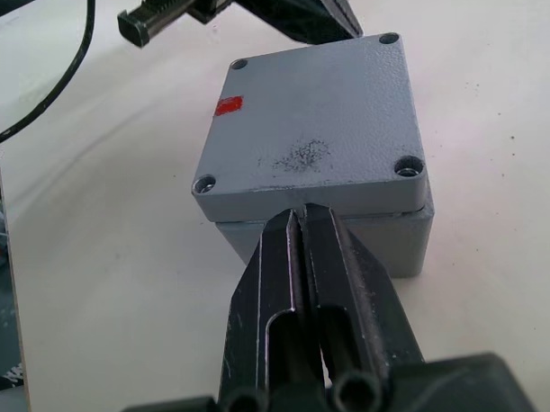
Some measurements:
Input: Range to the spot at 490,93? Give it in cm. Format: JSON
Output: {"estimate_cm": 18}
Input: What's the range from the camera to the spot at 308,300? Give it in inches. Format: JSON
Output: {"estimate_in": 3}
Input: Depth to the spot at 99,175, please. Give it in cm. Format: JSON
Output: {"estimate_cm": 21}
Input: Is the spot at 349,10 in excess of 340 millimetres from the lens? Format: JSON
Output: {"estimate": false}
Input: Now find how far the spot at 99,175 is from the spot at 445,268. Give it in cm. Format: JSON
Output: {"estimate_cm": 19}
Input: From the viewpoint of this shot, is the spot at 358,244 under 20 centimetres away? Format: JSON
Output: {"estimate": true}
